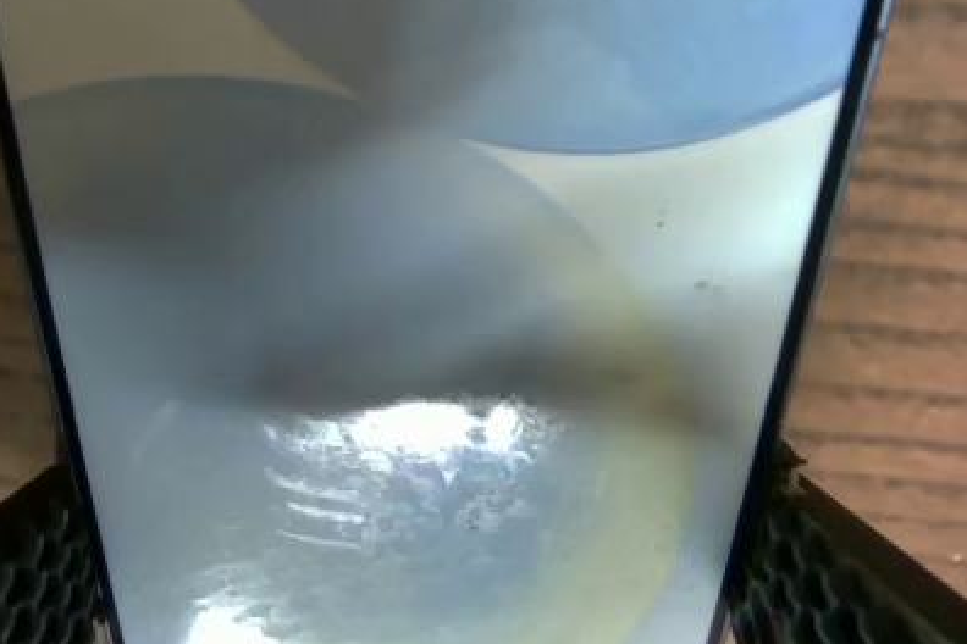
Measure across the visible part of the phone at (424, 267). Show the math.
True size: about 7.3 cm
Opposite edges: (28, 267), (819, 267)
Size in the image = 819 - 28 = 791 px
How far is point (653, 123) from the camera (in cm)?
6.6
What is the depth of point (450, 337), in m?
0.075
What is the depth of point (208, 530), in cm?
8.6
